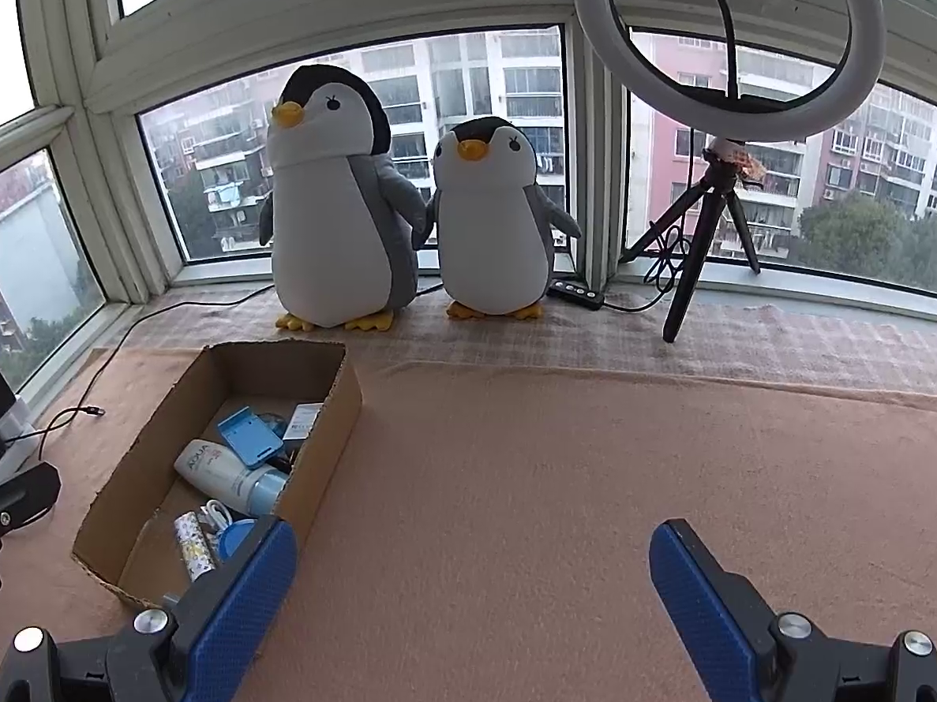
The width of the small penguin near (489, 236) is thirteen centimetres.
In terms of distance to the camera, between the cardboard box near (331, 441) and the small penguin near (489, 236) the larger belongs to the small penguin.
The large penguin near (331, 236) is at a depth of forty-eight centimetres.
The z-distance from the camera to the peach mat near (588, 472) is thirty-six centimetres.
